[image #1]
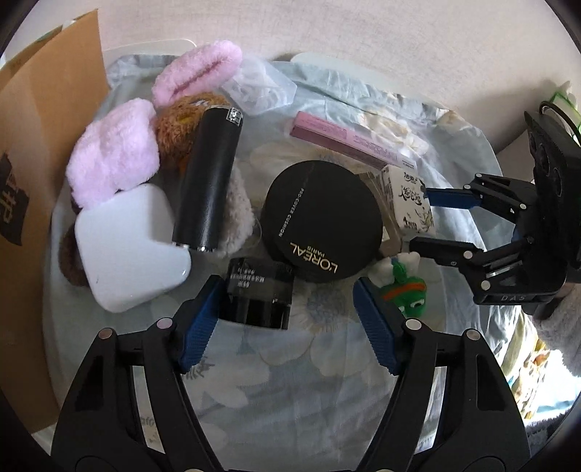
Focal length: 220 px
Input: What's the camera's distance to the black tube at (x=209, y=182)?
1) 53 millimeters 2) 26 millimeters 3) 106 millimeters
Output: 3
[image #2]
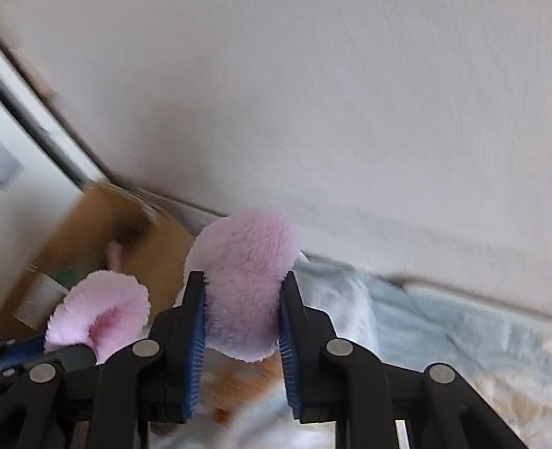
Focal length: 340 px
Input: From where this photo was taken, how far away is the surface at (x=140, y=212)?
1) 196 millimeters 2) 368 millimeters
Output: 2
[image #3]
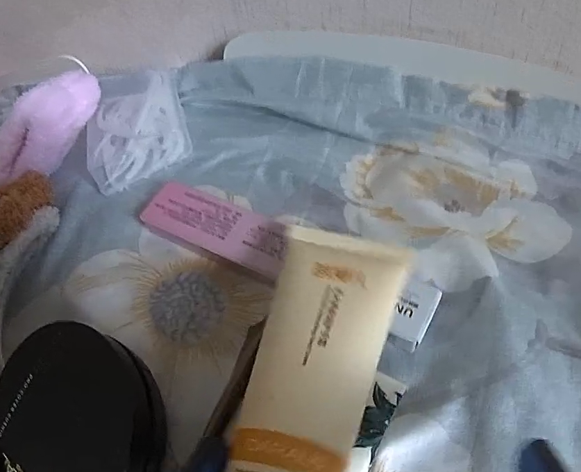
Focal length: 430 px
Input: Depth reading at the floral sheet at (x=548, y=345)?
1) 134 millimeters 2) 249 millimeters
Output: 1
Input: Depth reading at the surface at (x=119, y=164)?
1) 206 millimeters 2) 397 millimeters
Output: 1
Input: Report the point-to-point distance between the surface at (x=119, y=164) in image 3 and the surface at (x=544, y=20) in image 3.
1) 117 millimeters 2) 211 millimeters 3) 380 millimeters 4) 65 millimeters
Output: 2
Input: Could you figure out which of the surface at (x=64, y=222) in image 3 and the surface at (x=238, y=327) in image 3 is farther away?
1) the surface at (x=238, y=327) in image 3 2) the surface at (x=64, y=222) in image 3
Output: 2
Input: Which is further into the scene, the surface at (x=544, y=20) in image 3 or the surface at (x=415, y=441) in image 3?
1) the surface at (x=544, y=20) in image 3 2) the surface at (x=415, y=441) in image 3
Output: 1
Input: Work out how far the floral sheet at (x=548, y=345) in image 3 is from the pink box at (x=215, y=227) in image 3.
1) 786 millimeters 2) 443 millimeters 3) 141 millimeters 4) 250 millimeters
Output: 3
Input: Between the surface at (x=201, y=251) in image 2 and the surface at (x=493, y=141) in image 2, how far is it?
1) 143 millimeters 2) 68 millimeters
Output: 1
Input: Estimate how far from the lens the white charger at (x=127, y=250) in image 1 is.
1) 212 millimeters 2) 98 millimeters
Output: 2
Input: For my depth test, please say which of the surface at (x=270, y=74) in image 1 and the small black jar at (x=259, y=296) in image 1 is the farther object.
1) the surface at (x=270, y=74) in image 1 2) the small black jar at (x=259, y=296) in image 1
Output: 1
